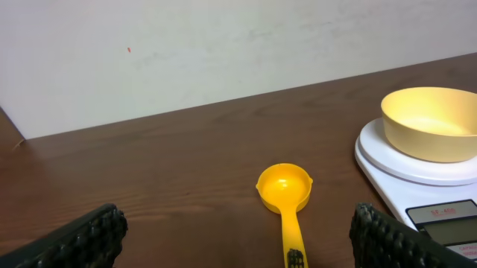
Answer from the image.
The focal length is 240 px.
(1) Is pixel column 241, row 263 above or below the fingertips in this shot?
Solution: below
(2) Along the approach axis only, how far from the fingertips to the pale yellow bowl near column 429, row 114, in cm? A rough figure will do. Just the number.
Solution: 23
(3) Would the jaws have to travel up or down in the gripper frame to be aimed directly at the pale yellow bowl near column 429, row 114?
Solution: down
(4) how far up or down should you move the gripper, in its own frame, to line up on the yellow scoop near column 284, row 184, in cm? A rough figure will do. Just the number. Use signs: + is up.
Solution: -13
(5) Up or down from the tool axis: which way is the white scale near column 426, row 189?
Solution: down
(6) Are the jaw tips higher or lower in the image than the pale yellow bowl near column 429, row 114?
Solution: lower
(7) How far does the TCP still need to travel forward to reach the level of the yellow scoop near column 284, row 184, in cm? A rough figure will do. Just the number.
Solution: 19
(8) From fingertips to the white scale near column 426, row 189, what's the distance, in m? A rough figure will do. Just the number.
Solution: 0.26
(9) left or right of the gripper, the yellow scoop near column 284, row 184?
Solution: right
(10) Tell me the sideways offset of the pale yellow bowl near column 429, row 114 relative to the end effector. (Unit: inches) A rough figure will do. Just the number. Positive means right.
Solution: +10
